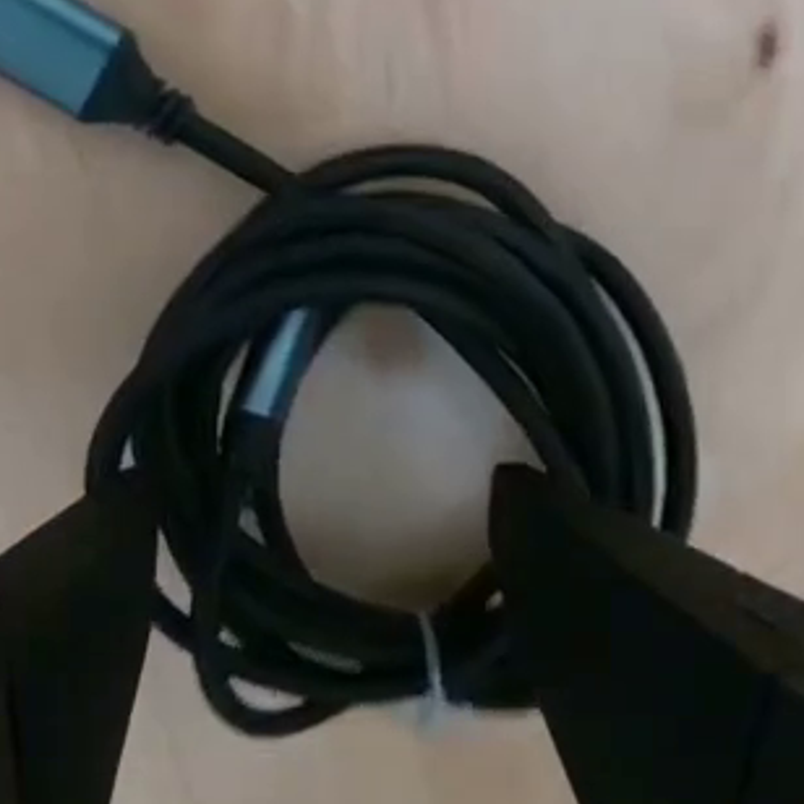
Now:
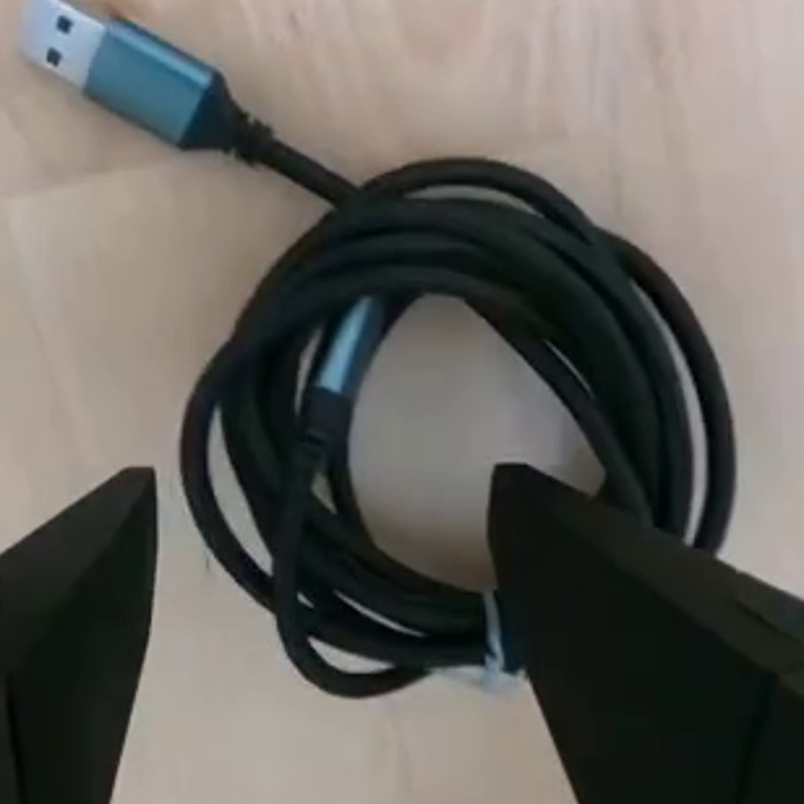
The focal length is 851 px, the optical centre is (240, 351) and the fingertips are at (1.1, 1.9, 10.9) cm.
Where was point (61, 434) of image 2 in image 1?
out of view
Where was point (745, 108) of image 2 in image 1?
[532, 88]
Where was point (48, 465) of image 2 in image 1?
out of view
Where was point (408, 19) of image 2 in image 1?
out of view
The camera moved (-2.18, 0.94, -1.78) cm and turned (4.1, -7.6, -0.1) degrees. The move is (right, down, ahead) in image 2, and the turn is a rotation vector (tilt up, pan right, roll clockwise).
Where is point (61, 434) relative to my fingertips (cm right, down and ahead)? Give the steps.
Same point in image 1: out of view, so can't triangulate
Depth ≈ 14.9 cm
Right of the camera = (x - centre x) · depth / focal length = (61 - 240) · 14.9 / 851 = -3.1 cm
Down from the camera = (y - centre y) · depth / focal length = (434 - 351) · 14.9 / 851 = 1.5 cm
From the fingertips = (right, down, depth) - fingertips = (-3.1, 1.5, 14.9) - (1.1, 1.9, 10.9) = (-4.2, -0.4, 4.0) cm
Between the fingers? no
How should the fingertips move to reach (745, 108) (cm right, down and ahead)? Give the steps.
Same point in image 1: (532, 88)
Lens distortion: small
With the camera's turn undone = (532, 88) rotated by (-4.1, 7.6, 0.1) degrees = (658, 141)
Shift in x = 658 - 745 = -87 px
Pixels from centre = 658 - 240 = 418 px
Depth = (focal length · move right - pixels from centre · move ahead) / shift = (851 · (-2.18) - 418 · (-1.78)) / (-87) = (-1855.18 - (-744.04)) / (-87) = -1111.14 / (-87) = 12.8 cm
Right of the camera = (x - centre x) · depth / focal length = (745 - 240) · 12.8 / 851 = 7.6 cm
Down from the camera = (y - centre y) · depth / focal length = (108 - 351) · 12.8 / 851 = -3.7 cm
From the fingertips = (right, down, depth) - fingertips = (7.6, -3.7, 12.8) - (1.1, 1.9, 10.9) = (6.5, -5.6, 1.9) cm
Between the fingers? no
